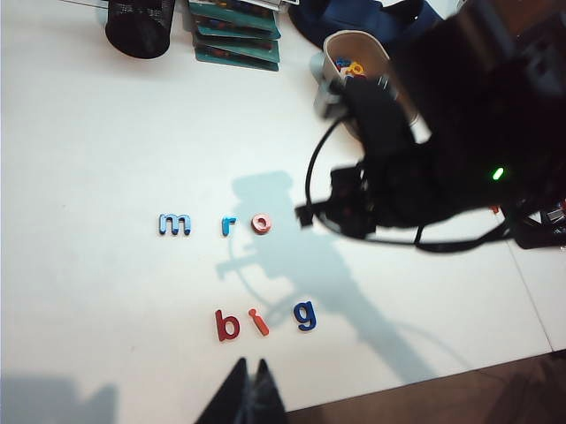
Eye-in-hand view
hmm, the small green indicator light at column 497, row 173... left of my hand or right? right
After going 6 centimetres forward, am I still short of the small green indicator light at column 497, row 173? Yes.
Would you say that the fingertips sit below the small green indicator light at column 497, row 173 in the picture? Yes.
